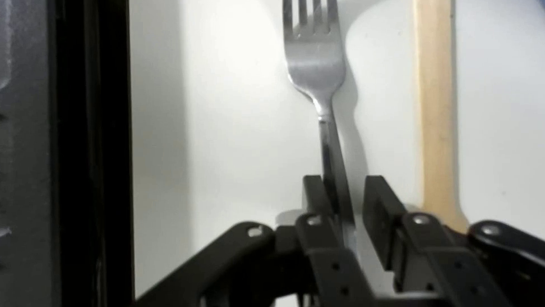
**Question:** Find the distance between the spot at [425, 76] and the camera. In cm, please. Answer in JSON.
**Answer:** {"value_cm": 18.5}

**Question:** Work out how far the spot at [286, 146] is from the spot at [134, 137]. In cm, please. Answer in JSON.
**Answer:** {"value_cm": 6.6}

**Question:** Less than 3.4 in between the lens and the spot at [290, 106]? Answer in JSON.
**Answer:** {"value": false}

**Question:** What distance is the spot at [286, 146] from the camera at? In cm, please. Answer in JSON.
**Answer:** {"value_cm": 18.0}

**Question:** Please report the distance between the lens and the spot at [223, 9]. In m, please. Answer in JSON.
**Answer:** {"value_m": 0.182}

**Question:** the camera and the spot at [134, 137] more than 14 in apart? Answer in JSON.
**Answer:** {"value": false}

